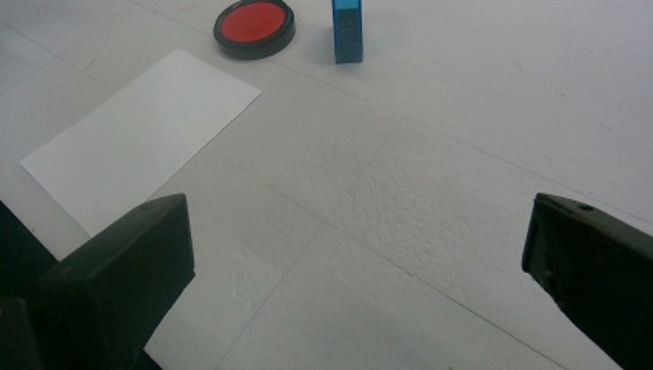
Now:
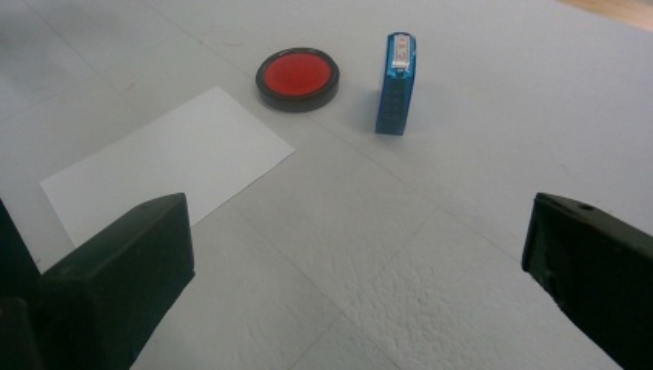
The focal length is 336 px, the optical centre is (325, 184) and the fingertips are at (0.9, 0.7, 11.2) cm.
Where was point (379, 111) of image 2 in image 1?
[335, 43]
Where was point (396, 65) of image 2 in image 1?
out of view
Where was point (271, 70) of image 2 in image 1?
[227, 23]
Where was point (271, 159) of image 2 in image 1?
[240, 103]
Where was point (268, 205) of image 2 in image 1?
[243, 144]
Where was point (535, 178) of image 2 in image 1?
[492, 78]
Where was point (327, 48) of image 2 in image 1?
out of view
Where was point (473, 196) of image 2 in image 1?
[435, 103]
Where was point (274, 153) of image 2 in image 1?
[242, 98]
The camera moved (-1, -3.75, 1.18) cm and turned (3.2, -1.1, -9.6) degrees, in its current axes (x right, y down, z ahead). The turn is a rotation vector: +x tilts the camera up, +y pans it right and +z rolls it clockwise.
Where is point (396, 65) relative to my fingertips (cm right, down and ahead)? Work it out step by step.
Match in image 1: out of view, so can't triangulate
Depth ≈ 21.6 cm
Right of the camera = (x − centre x) × depth / focal length = (396 − 325) × 21.6 / 336 = 4.6 cm
Down from the camera = (y − centre y) × depth / focal length = (65 − 184) × 21.6 / 336 = -7.7 cm
Offset = (right, down, depth) − fingertips = (4.6, -7.7, 21.6) − (0.9, 0.7, 11.2) = (3.7, -8.4, 10.4) cm
Between the fingers? no
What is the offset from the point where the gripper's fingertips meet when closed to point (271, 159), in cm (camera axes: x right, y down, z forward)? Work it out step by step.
Match in image 1: (240, 103)
Lens distortion: small
Without the rotation = (240, 103) rotated by (-3.2, 1.1, 9.6) degrees = (261, 111)
Disparity in y = 111 − 159 = -48 px
Pixels from centre = 111 − 184 = -73 px
Depth = (focal length × move down − pixels from centre × move ahead) / disparity = (336 × (-3.75) − (-73) × 1.18) / (-48) = (-1260 − (-86.14)) / (-48) = -1173.86 / (-48) = 24.5 cm
Right of the camera = (x − centre x) × depth / focal length = (271 − 325) × 24.5 / 336 = -3.9 cm
Down from the camera = (y − centre y) × depth / focal length = (159 − 184) × 24.5 / 336 = -1.8 cm
Offset = (right, down, depth) − fingertips = (-3.9, -1.8, 24.5) − (0.9, 0.7, 11.2) = (-4.8, -2.5, 13.3) cm
Between the fingers? no
